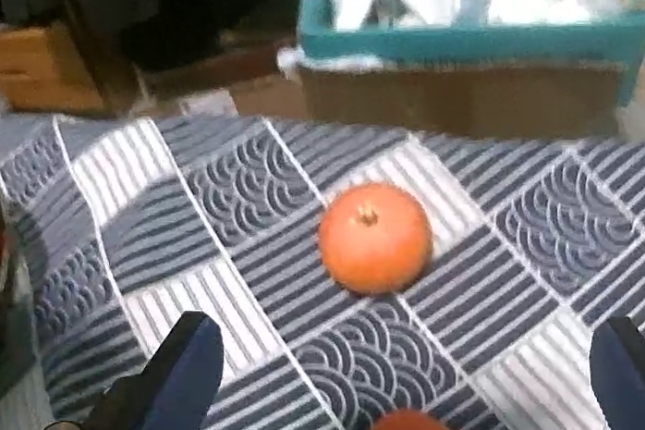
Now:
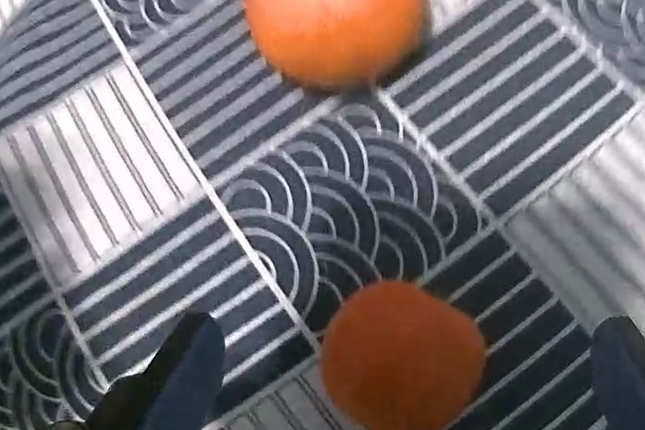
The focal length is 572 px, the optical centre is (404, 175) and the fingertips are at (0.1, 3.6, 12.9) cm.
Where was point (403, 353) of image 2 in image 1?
out of view
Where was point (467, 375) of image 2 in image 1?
out of view
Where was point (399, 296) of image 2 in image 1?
[410, 417]
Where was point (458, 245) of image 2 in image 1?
[444, 391]
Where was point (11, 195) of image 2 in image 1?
[140, 339]
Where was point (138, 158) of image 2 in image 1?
[236, 325]
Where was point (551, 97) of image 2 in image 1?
[505, 302]
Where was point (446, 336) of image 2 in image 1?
out of view
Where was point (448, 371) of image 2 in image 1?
out of view
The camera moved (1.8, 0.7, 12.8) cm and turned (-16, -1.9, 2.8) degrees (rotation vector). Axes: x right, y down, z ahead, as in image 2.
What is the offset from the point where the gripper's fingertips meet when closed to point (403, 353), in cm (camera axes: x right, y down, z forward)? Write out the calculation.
Match in image 1: out of view, so can't triangulate
Depth by eye ~ 14.1 cm
Right of the camera = (x - centre x) * depth / focal length = (403 - 404) * 14.1 / 572 = 0.0 cm
Down from the camera = (y - centre y) * depth / focal length = (353 - 175) * 14.1 / 572 = 4.4 cm
Offset = (right, down, depth) - fingertips = (0.0, 4.4, 14.1) - (0.1, 3.6, 12.9) = (-0.1, 0.8, 1.2) cm
Would the fingertips close on that exact spot? maybe
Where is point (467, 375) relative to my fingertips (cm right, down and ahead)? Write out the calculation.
Match in image 1: out of view, so can't triangulate
Depth by eye ~ 14.1 cm
Right of the camera ~ 1.6 cm
Down from the camera ~ 5.2 cm
Offset = (right, down, depth) - fingertips = (1.6, 5.2, 14.1) - (0.1, 3.6, 12.9) = (1.5, 1.6, 1.2) cm
Would the fingertips close on that exact spot? maybe
